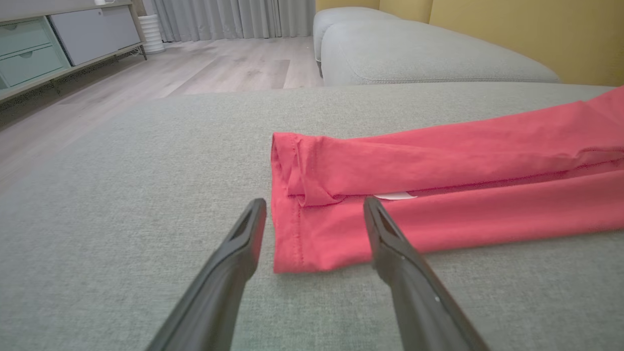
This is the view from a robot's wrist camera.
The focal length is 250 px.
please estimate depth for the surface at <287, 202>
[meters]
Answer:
I'd say 0.18 m.
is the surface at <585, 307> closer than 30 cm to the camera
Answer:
yes
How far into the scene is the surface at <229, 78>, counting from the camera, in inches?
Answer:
It's roughly 70 in from the lens.
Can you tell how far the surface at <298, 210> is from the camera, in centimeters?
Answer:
17 cm.
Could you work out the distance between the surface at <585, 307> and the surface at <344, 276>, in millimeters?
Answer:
138 mm or so.
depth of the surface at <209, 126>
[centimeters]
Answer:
About 30 cm from the camera.
